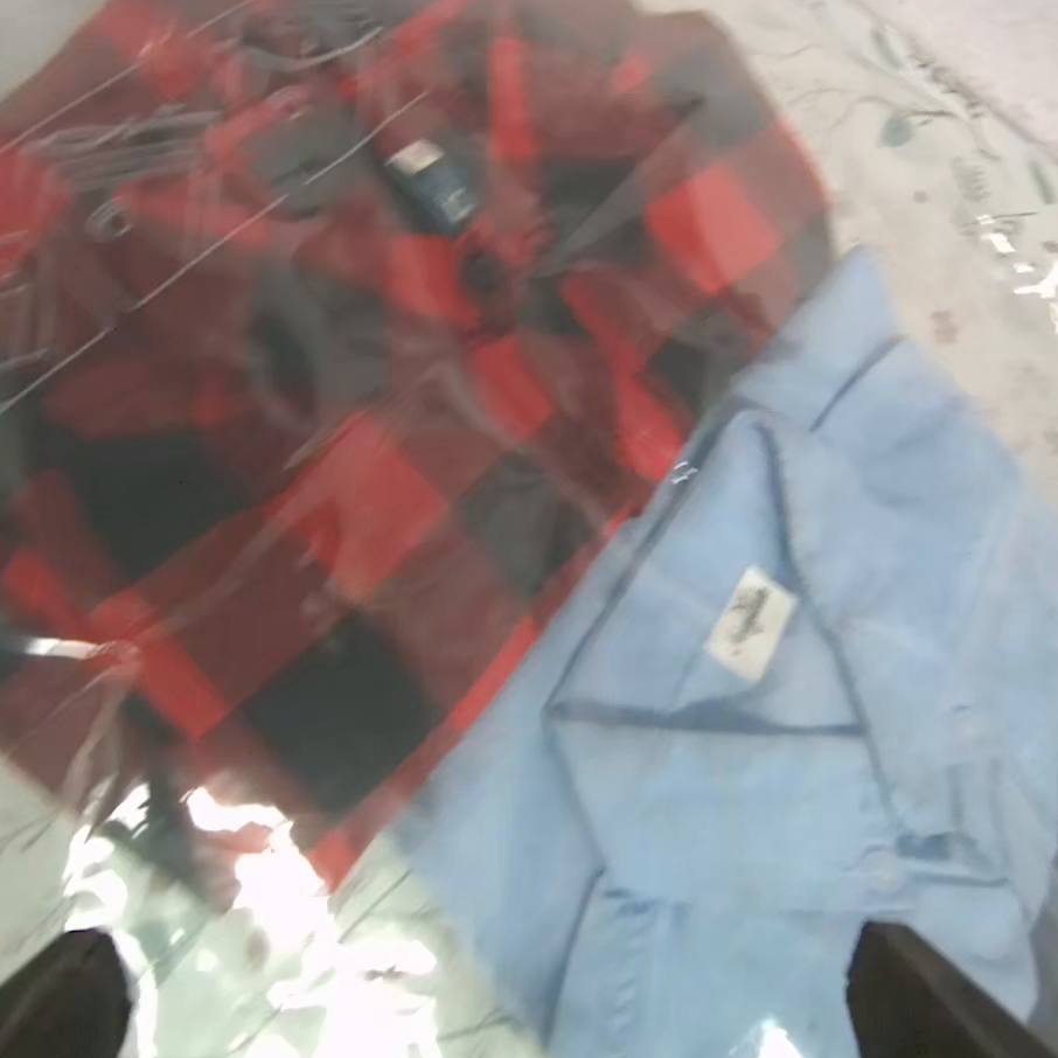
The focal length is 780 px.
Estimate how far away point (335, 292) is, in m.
0.236
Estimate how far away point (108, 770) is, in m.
0.197
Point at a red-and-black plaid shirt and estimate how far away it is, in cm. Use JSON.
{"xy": [237, 377], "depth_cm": 22.4}
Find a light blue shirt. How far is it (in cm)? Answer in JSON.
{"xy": [666, 830], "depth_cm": 23.9}
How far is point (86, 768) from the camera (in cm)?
19.5
